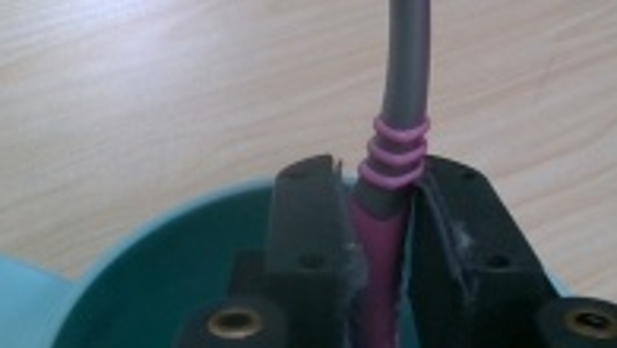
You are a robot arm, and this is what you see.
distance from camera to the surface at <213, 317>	7.3 centimetres
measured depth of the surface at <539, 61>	31.7 centimetres
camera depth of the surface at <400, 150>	9.5 centimetres
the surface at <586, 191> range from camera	26.9 centimetres
